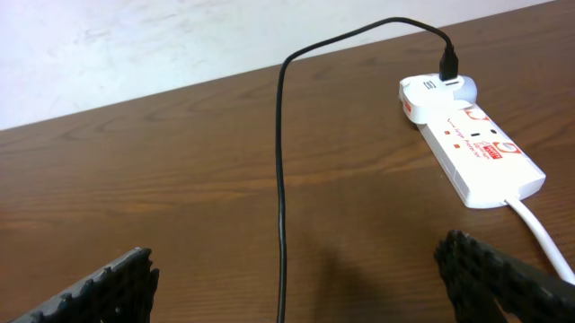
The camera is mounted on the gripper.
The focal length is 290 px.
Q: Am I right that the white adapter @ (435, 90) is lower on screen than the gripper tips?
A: no
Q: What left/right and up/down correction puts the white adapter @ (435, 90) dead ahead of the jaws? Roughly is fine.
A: 6 inches right and 0 inches up
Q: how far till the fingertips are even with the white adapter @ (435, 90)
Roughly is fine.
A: 9 inches
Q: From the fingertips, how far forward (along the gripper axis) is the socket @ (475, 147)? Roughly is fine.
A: 7 inches
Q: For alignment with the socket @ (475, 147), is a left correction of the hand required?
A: no
